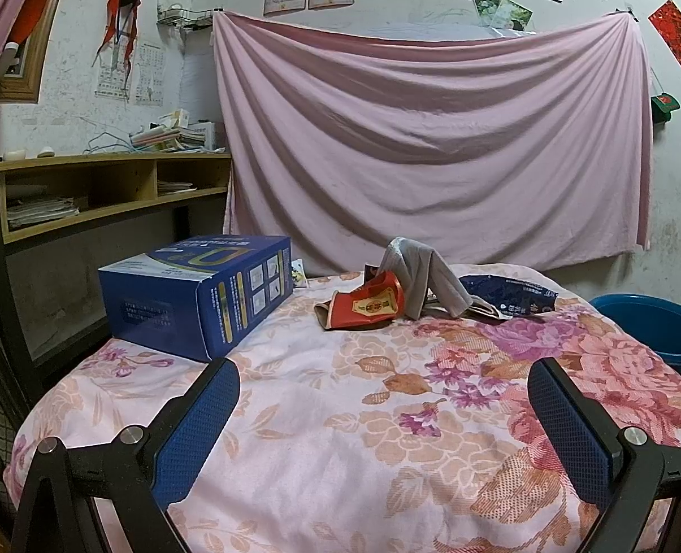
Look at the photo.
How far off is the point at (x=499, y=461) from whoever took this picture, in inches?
6.1
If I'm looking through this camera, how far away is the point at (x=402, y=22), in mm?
1093
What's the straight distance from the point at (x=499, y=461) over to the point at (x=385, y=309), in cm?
19.8
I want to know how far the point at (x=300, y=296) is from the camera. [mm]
419
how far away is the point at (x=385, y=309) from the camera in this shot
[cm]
33.5
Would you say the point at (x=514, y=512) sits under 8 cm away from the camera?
no
